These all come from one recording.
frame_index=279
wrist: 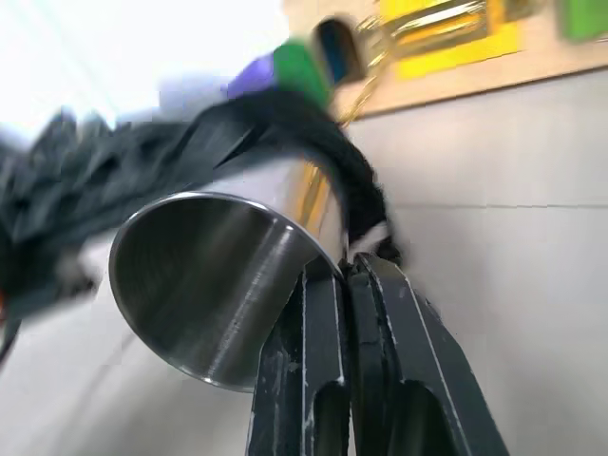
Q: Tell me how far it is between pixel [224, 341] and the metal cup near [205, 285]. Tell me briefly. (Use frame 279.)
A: Just about 19 mm.
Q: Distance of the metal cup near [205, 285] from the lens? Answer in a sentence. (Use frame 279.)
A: The metal cup near [205, 285] sits about 120 mm away.
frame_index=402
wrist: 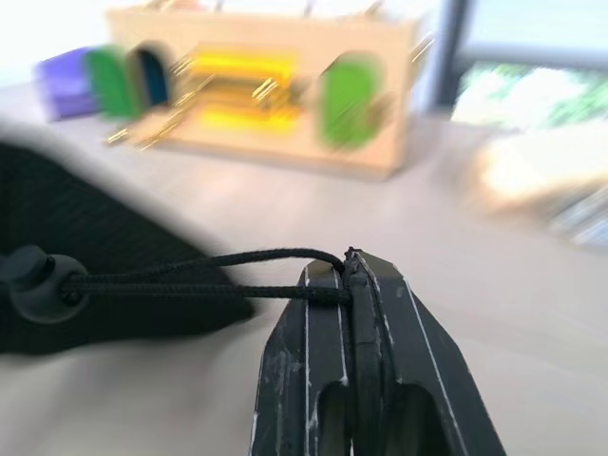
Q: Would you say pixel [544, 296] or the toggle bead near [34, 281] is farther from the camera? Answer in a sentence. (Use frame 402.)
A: That's pixel [544, 296].
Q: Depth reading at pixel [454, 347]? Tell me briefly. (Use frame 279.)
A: Looks like 62 mm.
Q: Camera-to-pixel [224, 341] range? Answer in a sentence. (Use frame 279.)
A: It's about 118 mm away.
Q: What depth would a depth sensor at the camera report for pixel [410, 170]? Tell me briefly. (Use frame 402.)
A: About 350 mm from the camera.
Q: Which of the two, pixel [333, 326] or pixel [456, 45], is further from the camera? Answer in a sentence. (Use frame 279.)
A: That would be pixel [456, 45].
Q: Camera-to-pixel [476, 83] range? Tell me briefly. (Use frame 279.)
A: About 327 mm.
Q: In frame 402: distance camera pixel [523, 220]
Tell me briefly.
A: Around 280 mm.
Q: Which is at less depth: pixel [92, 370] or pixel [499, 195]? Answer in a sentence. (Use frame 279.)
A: I'd say pixel [499, 195].
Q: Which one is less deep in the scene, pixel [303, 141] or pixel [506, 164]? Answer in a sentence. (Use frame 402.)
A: That would be pixel [506, 164].
